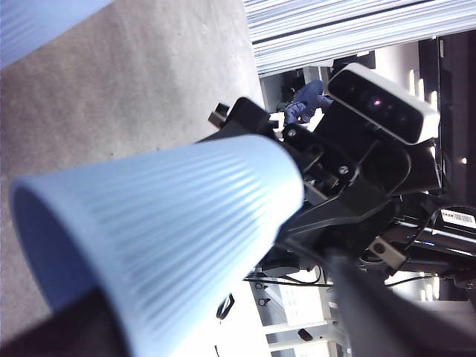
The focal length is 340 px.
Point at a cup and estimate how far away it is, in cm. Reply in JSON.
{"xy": [171, 237], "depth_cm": 10.0}
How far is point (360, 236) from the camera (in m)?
0.225
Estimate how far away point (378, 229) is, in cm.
22.8
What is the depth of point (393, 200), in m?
0.231
